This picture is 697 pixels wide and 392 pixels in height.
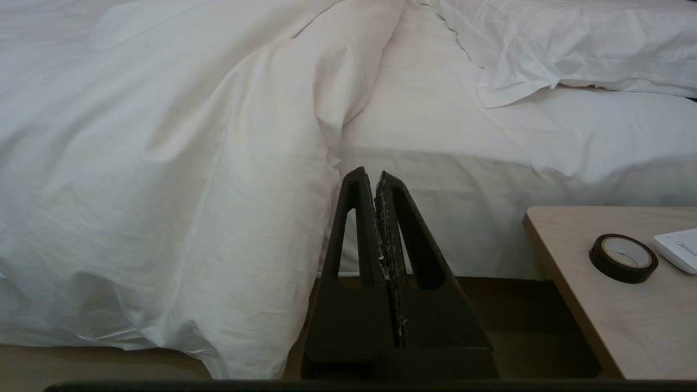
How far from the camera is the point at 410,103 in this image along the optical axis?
0.545 meters

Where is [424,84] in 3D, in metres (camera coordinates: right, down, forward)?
(0.124, -0.195, 0.598)

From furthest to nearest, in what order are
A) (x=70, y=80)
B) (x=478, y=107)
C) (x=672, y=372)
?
(x=478, y=107) > (x=70, y=80) > (x=672, y=372)

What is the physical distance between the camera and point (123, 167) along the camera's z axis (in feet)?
1.247

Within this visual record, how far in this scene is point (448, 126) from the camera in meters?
0.509

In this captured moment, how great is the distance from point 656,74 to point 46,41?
0.999 m

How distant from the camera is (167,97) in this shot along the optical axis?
409mm

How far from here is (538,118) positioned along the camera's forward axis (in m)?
0.517

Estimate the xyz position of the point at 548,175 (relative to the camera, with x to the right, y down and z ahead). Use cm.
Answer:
(27.4, -3.3, 48.8)

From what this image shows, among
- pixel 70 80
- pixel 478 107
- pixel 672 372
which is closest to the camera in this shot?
pixel 672 372

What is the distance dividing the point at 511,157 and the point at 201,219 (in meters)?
0.410

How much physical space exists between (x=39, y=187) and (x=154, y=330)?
0.658ft

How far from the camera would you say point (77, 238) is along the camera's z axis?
37.2 centimetres

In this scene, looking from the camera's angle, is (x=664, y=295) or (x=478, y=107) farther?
(x=478, y=107)

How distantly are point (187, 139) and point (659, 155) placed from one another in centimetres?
62.7

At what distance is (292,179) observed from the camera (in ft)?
1.315

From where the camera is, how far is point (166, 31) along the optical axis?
45.5 cm

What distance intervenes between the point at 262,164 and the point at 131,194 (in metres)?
0.145

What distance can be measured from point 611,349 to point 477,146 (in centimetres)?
27.7

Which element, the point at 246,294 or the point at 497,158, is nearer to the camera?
the point at 246,294

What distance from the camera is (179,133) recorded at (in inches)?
15.89

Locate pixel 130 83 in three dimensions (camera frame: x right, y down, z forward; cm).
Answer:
(-26.0, -13.6, 40.7)

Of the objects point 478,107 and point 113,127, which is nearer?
point 113,127
